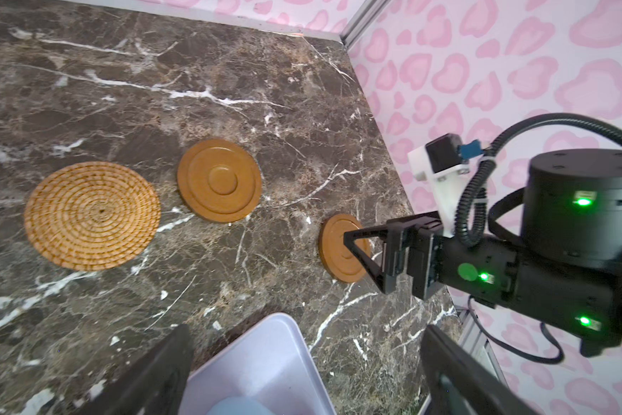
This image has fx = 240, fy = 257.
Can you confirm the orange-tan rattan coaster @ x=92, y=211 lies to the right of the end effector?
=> No.
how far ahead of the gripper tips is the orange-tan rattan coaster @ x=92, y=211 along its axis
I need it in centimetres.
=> The orange-tan rattan coaster @ x=92, y=211 is 15.4 centimetres ahead.
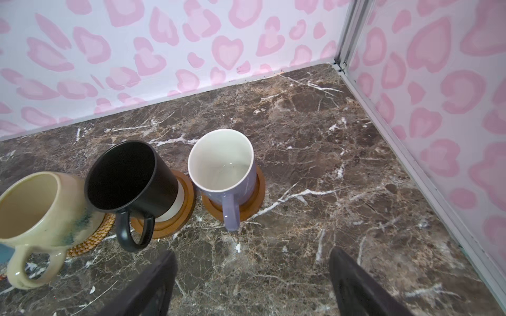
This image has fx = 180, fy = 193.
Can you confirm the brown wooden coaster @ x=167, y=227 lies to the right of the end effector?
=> No.
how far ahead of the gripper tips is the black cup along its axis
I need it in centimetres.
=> The black cup is 16.5 centimetres ahead.
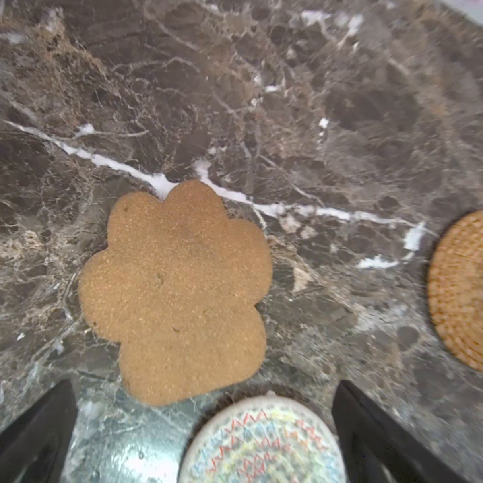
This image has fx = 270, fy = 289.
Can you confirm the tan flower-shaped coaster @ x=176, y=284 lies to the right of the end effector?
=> No.
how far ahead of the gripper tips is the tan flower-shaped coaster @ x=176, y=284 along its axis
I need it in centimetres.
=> The tan flower-shaped coaster @ x=176, y=284 is 7.4 centimetres ahead.
